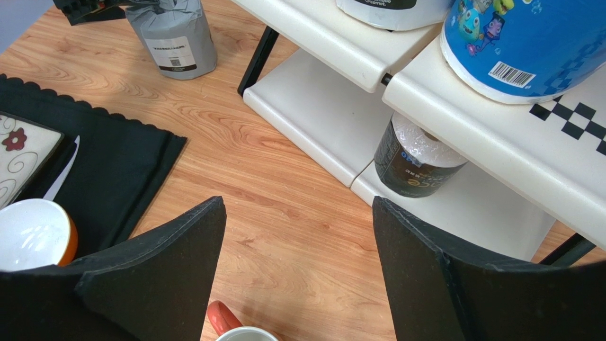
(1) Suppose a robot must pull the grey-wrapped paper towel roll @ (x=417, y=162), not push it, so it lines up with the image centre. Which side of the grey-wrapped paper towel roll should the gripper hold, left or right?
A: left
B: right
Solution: A: left
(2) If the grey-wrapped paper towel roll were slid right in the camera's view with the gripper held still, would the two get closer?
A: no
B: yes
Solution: A: no
